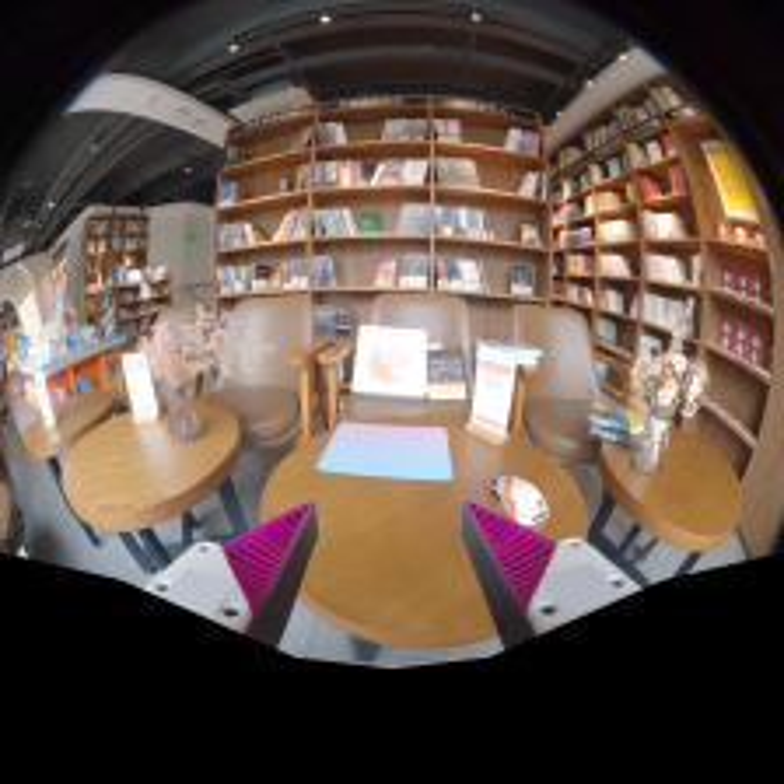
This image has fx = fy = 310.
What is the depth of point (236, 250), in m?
2.012
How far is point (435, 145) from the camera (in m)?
1.563
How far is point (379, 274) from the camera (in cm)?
220.7
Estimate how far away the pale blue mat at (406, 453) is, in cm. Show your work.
True span ≈ 26.0 cm
Opposite edges: (328, 448), (450, 456)
Span in pixels = sqrt((450 - 328)^2 + (456 - 448)^2) = 122 px
Depth = focal length * true span / span in pixels = 310 * 26.0 / 122 = 66.1 cm
